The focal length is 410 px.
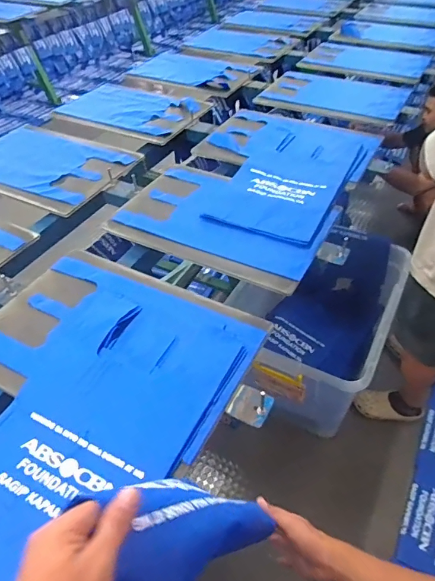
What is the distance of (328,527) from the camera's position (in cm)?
148.7

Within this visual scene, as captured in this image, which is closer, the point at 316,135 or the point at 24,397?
the point at 24,397

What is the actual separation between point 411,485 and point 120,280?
1.215 meters

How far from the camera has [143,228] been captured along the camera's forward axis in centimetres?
123.4

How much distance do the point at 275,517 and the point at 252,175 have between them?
3.377ft

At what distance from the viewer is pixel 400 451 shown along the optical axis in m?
1.522

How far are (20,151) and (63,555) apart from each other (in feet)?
5.194

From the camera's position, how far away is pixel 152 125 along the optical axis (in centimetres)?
167.8

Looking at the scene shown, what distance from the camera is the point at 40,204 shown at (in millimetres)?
1297

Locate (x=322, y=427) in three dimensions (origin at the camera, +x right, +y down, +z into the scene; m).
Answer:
(0.380, 0.495, 1.472)

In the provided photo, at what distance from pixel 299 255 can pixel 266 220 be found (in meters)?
0.145

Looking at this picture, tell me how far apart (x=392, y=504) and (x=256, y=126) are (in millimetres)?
1511

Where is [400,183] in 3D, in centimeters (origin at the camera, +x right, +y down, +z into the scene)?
(84.7, -49.6, 188.3)

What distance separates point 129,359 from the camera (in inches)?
34.42

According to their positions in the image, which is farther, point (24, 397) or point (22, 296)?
point (22, 296)

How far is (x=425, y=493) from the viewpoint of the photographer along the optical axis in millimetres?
1383

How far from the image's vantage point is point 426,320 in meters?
1.273

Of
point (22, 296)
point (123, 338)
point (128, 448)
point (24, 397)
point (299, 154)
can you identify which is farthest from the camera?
point (299, 154)

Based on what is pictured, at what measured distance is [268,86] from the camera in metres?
2.034

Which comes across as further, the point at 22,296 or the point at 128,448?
the point at 22,296

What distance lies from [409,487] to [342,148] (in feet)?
3.960

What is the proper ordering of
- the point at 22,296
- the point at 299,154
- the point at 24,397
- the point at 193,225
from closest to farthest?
1. the point at 24,397
2. the point at 22,296
3. the point at 193,225
4. the point at 299,154

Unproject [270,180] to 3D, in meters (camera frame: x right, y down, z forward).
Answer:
(0.170, -0.354, 1.321)
